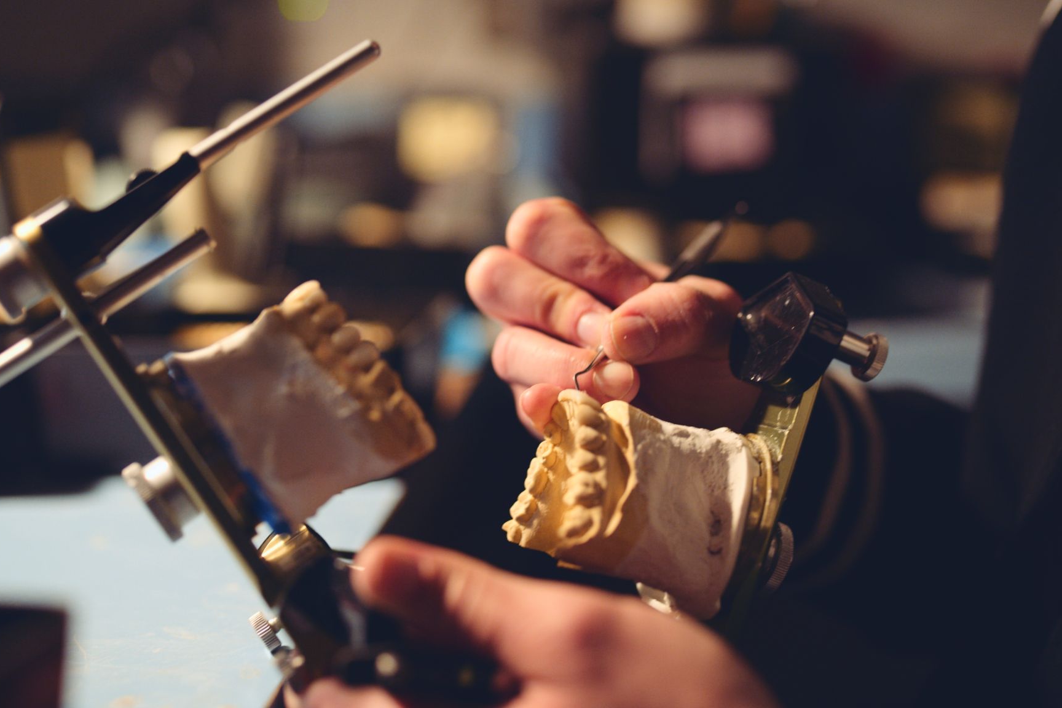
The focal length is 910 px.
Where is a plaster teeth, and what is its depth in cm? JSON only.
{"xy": [638, 499], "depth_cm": 22.2}
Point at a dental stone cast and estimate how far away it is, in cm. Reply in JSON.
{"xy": [307, 402], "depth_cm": 20.5}
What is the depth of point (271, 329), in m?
0.209
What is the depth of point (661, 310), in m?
0.308
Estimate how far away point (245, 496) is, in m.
0.204
